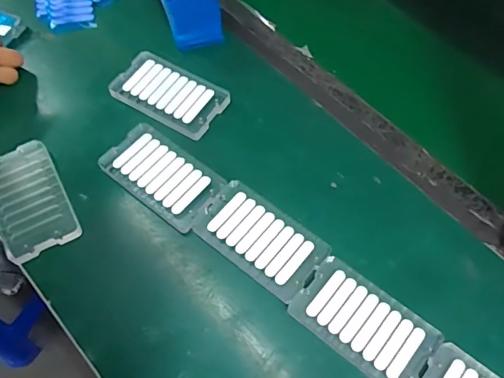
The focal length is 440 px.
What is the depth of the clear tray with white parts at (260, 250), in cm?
41.7
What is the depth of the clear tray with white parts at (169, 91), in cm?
49.0
